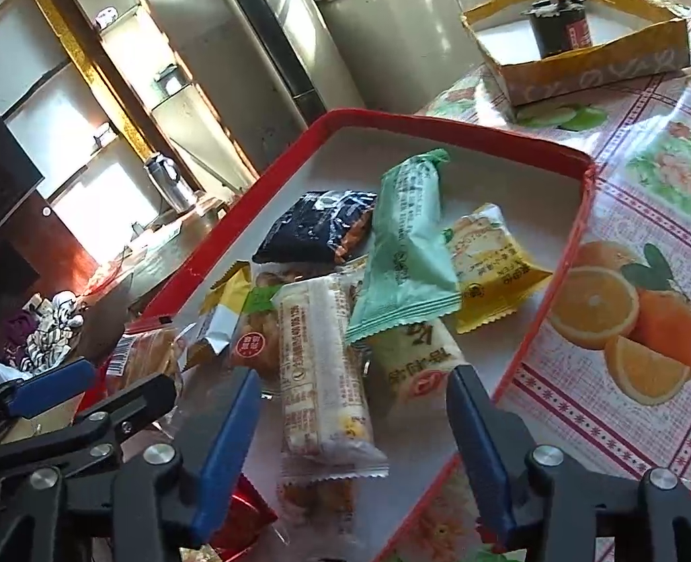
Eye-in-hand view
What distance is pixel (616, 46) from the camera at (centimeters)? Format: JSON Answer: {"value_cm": 22.3}
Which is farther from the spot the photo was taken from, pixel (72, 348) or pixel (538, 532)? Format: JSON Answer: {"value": "pixel (72, 348)"}
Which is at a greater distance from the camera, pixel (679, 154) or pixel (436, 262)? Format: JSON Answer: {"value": "pixel (679, 154)"}
